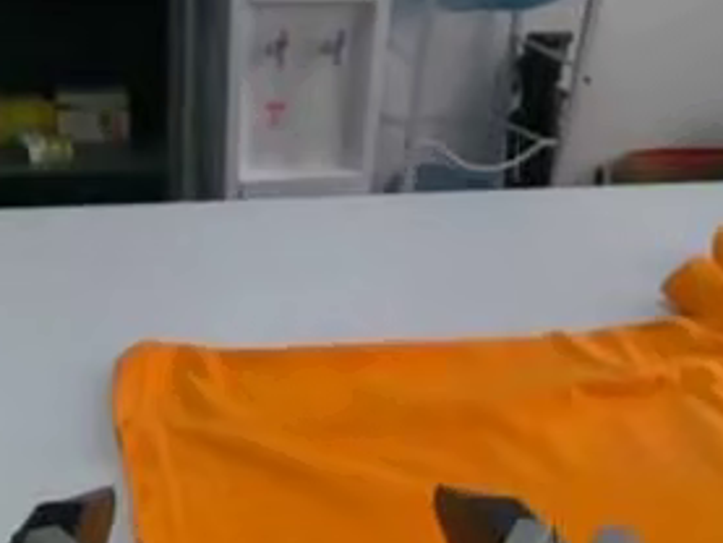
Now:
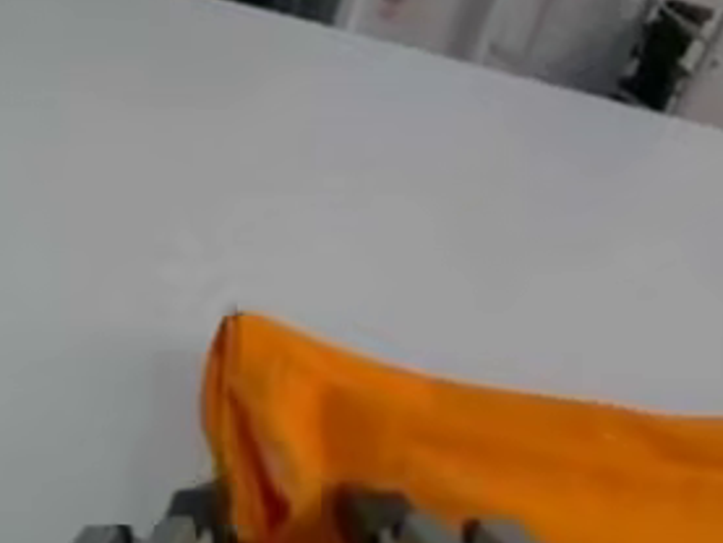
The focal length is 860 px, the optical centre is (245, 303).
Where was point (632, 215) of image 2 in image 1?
[500, 324]
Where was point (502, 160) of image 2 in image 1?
[372, 306]
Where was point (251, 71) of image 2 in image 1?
[127, 288]
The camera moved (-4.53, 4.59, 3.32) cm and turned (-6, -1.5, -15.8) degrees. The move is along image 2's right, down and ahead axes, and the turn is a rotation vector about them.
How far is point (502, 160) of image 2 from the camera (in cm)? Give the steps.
Same point in image 1: (372, 306)
Lens distortion: small
With the camera's turn undone = (372, 306) rotated by (6, 1.5, 15.8) degrees = (402, 255)
Parallax in x = 402 - 502 = -100 px
Pixels from centre = 402 - 245 = 157 px
Depth = (focal length × move right - pixels from centre × move ahead) / parallax = (860 × (-4.53) - 157 × 3.32) / (-100) = (-3895.8 - 521.24) / (-100) = -4417.04 / (-100) = 44.2 cm
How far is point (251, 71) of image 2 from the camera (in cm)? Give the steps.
Same point in image 1: (127, 288)
Lens distortion: small
With the camera's turn undone = (127, 288) rotated by (6, 1.5, 15.8) degrees = (170, 170)
Parallax in y = 170 - 71 = 99 px
Pixels from centre = 170 - 303 = -133 px
Depth = (focal length × move down - pixels from centre × move ahead) / parallax = (860 × 4.59 - (-133) × 3.32) / 99 = (3947.4 - (-441.56)) / 99 = 4388.96 / 99 = 44.3 cm
